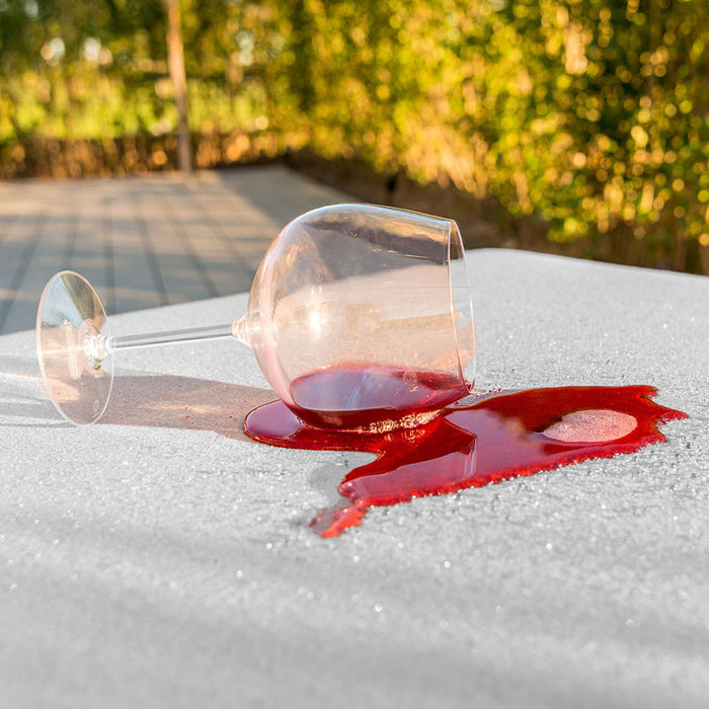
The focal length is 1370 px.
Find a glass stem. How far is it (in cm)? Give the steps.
Pixel: (169, 337)
Endpoints: (104, 344), (233, 329)
Apparent size = √((233 − 104)² + (344 − 329)²) = 130 px
Real size ≈ 6.5 cm
Depth = focal length × real size ÷ apparent size = 1370 × 6.5 ÷ 130 = 68.5 cm
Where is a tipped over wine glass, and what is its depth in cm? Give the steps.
Pixel: (307, 322)
Endpoints: (40, 352), (471, 307)
Apparent size = √((471 − 40)² + (352 − 307)²) = 433 px
Real size ≈ 19.7 cm
Depth = focal length × real size ÷ apparent size = 1370 × 19.7 ÷ 433 = 62.3 cm
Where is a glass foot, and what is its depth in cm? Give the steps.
Pixel: (73, 347)
Endpoints: (65, 270), (83, 424)
Apparent size = √((83 − 65)² + (424 − 270)²) = 155 px
Real size ≈ 7.5 cm
Depth = focal length × real size ÷ apparent size = 1370 × 7.5 ÷ 155 = 66.3 cm
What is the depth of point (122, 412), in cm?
67.9
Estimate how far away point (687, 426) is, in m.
0.64
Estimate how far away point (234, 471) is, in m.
0.60
